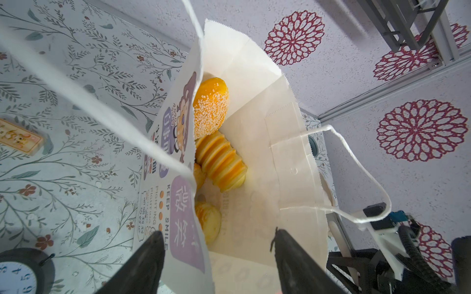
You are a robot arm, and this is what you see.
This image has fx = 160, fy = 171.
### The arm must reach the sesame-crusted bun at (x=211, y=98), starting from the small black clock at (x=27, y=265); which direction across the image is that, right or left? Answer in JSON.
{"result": "right"}

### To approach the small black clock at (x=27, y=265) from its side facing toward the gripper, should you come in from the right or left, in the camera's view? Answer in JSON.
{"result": "right"}

